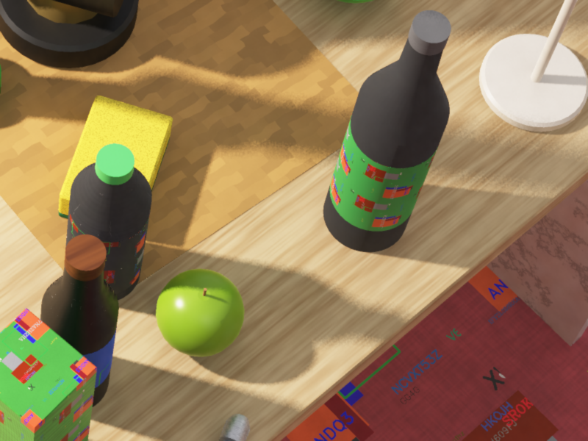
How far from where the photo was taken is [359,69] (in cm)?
185.7

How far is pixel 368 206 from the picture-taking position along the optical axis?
169.6 cm

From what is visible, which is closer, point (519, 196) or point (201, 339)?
point (201, 339)

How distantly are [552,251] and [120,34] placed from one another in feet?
2.729

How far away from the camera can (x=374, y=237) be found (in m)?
1.742

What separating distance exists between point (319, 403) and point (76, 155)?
0.978 ft

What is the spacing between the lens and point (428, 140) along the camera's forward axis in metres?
1.608

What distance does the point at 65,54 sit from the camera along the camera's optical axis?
178.9 centimetres

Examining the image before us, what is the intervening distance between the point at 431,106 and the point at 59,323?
338 mm

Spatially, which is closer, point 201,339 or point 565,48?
point 201,339

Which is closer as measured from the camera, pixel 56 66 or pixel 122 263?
pixel 122 263

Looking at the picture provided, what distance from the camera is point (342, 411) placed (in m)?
2.476

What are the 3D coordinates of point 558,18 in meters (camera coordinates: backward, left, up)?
(-1.773, -0.234, 0.179)

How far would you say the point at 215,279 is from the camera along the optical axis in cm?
166.2

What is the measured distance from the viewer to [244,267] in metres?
1.743

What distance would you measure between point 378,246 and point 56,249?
280mm

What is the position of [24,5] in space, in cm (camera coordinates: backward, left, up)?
(-179.7, 24.1, 19.3)
